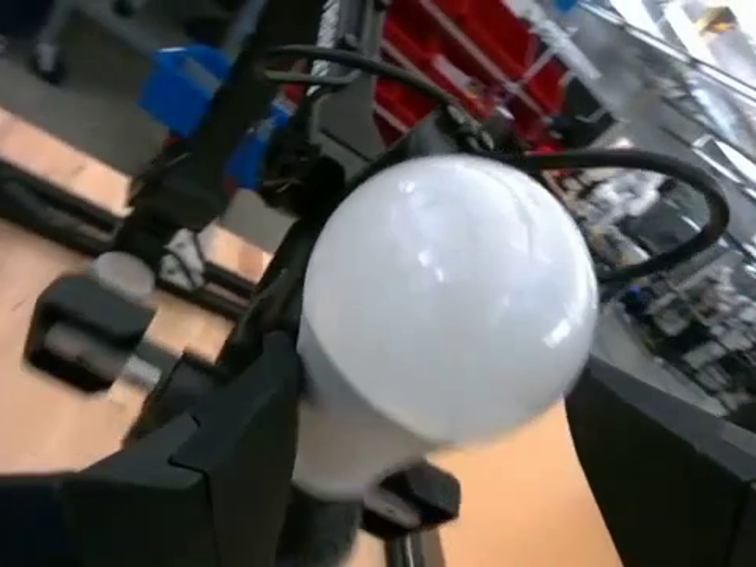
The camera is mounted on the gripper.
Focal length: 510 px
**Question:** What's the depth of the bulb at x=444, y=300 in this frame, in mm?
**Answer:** 88 mm

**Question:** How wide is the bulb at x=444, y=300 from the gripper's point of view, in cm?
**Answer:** 5.5 cm

